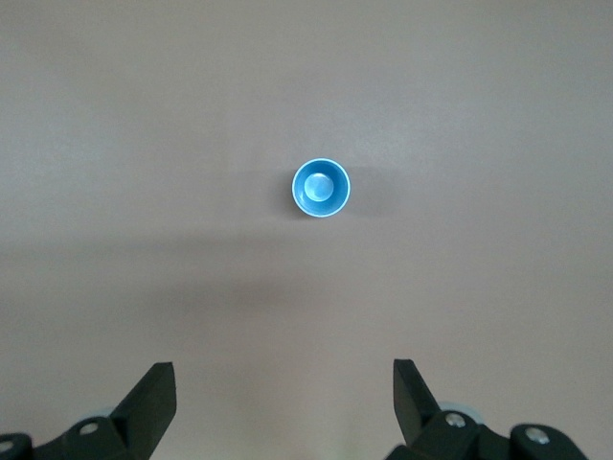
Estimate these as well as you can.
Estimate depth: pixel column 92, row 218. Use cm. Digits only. 61.3
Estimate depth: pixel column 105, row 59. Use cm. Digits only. 57.7
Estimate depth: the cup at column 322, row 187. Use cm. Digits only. 59.4
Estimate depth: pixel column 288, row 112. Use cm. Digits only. 58.3
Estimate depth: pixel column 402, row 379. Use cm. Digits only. 13.2
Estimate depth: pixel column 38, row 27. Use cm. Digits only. 57.2
